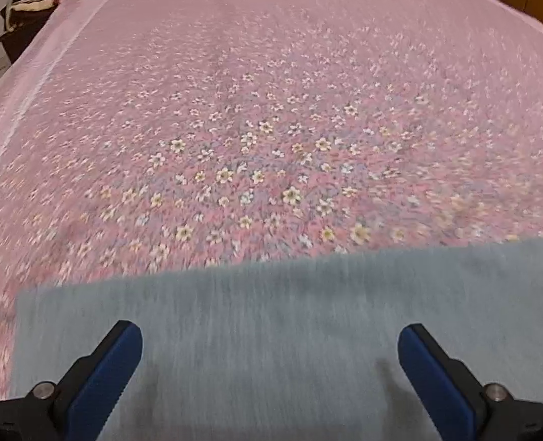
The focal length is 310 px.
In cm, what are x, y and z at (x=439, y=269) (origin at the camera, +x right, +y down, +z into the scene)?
(9.0, 2.5, 14.7)

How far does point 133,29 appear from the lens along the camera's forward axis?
0.395m

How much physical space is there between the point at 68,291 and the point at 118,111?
173 millimetres

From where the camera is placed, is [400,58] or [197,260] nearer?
[197,260]

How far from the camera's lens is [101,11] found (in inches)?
21.83

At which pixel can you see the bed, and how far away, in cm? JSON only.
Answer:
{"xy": [281, 91], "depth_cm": 24.3}

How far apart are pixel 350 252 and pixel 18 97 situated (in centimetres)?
50.0

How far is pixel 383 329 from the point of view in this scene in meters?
0.132

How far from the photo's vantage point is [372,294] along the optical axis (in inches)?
5.62

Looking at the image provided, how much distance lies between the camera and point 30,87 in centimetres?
33.6

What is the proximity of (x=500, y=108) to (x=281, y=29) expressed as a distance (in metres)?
0.263

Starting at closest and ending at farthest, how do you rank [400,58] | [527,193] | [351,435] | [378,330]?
[351,435], [378,330], [527,193], [400,58]

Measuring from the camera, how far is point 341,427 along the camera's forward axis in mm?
108

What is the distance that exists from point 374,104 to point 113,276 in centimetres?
22.5

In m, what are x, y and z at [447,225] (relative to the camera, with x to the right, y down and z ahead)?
(0.104, 0.002, 0.163)

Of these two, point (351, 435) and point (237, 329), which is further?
point (237, 329)

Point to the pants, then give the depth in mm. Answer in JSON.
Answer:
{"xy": [307, 370], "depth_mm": 124}

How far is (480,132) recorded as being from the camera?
0.211m

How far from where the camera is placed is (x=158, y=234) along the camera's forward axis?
0.173 metres
